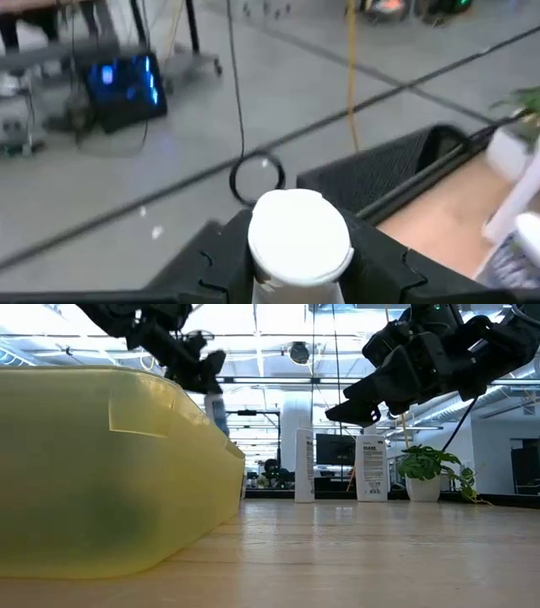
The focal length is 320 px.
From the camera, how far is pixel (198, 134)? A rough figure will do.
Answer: 2.3 m
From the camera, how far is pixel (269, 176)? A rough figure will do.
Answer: 1.8 m
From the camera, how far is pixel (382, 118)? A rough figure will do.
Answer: 2.3 m
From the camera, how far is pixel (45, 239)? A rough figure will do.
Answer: 1.5 m
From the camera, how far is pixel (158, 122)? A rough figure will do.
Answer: 2.4 m
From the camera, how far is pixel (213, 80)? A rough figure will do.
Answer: 3.0 m
